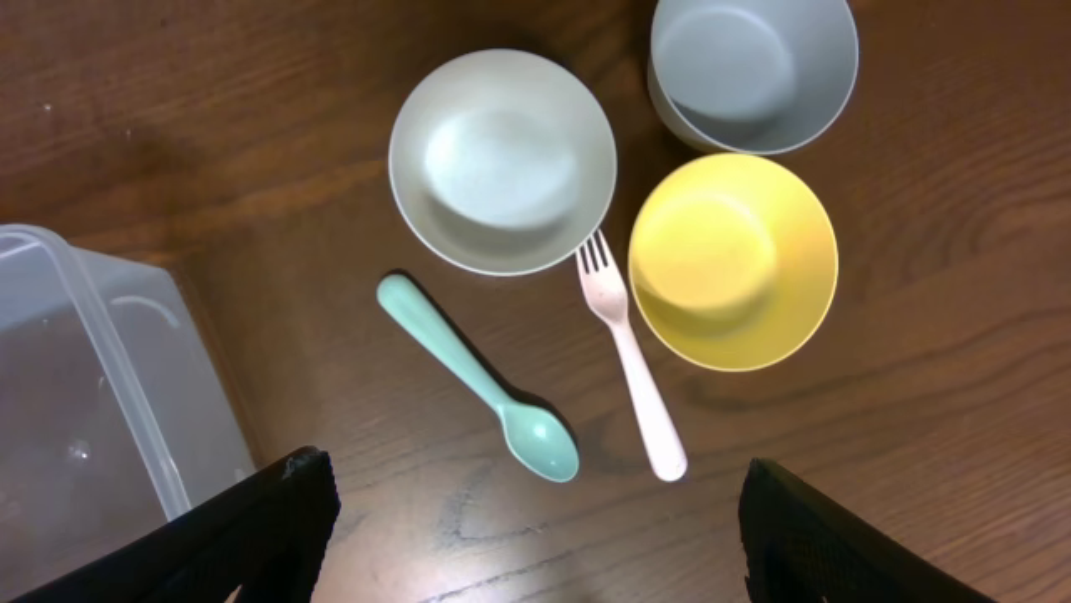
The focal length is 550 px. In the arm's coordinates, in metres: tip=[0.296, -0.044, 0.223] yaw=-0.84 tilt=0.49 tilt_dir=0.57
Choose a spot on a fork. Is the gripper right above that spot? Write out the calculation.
Fork: at (596, 267)
Spot straight below the gripper: (499, 379)
Gap right in the picture ≈ 0.058 m
Gap up in the picture ≈ 0.069 m
Picture right, in the arm's axes = (cos(yaw), sin(yaw)) = (cos(-0.84), sin(-0.84)) = (0.667, -0.745)
Picture up, in the arm's axes = (-sin(yaw), cos(yaw)) = (0.745, 0.667)
Move = gap right * picture right + gap up * picture up = 0.058 * (0.667, -0.745) + 0.069 * (0.745, 0.667) = (0.090, 0.003) m
New position = tip + move = (0.296, -0.044) + (0.090, 0.003) = (0.386, -0.041) m
Distance to move = sqrt(0.090^2 + 0.003^2) = 0.090 m
Lined up (within 0.02 m)? 0.090 >= 0.02, so no
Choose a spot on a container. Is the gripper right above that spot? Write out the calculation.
Container: at (79, 463)
Spot straight below the gripper: (499, 379)
Gap right in the picture ≈ -0.241 m
Gap up in the picture ≈ -0.050 m
Picture right, in the arm's axes = (cos(yaw), sin(yaw)) = (cos(-0.84), sin(-0.84)) = (0.667, -0.745)
Picture up, in the arm's axes = (-sin(yaw), cos(yaw)) = (0.745, 0.667)
Move = gap right * picture right + gap up * picture up = -0.241 * (0.667, -0.745) + (-0.050) * (0.745, 0.667) = (-0.198, 0.146) m
New position = tip + move = (0.296, -0.044) + (-0.198, 0.146) = (0.098, 0.102) m
Distance to move = sqrt((-0.198)^2 + 0.146^2) = 0.246 m
Lined up (within 0.02 m)? 0.246 >= 0.02, so no
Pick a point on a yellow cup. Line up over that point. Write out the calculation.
Yellow cup: at (733, 242)
Spot straight below the gripper: (499, 379)
Gap right in the picture ≈ 0.144 m
Gap up in the picture ≈ 0.086 m
Picture right, in the arm's axes = (cos(yaw), sin(yaw)) = (cos(-0.84), sin(-0.84)) = (0.667, -0.745)
Picture up, in the arm's axes = (-sin(yaw), cos(yaw)) = (0.745, 0.667)
Move = gap right * picture right + gap up * picture up = 0.144 * (0.667, -0.745) + 0.086 * (0.745, 0.667) = (0.160, -0.050) m
New position = tip + move = (0.296, -0.044) + (0.160, -0.050) = (0.456, -0.094) m
Distance to move = sqrt(0.160^2 + (-0.050)^2) = 0.168 m
Lined up to begin with (within 0.02 m)? 0.168 >= 0.02, so no
